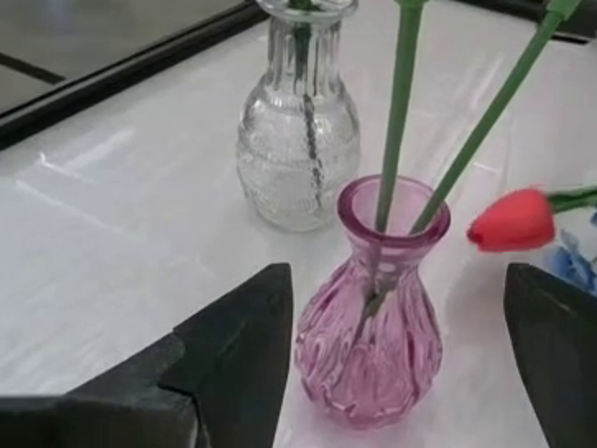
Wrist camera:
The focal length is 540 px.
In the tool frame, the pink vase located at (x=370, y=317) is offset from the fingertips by 0.1 inches left, 2.0 inches down and 2.7 inches forward.
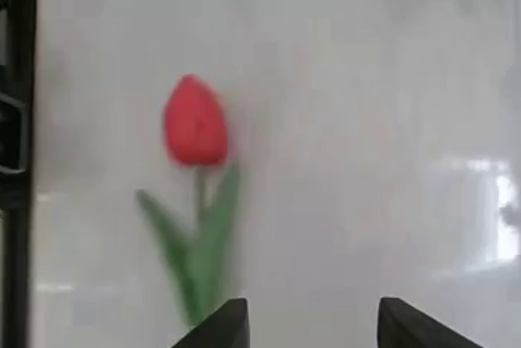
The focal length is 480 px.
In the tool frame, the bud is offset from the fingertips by 1.9 inches left, 1.0 inches up and 6.1 inches forward.
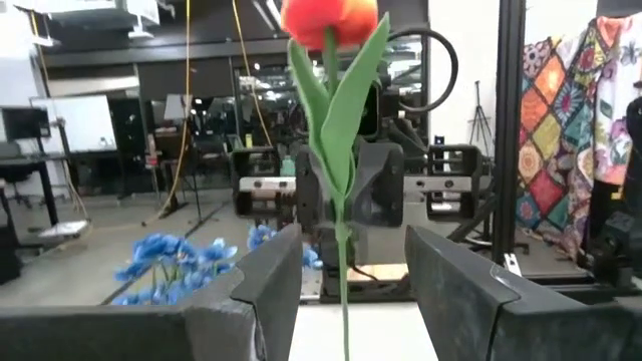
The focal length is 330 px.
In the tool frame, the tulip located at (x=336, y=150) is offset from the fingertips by 0.2 inches left, 0.7 inches up and 2.0 inches forward.
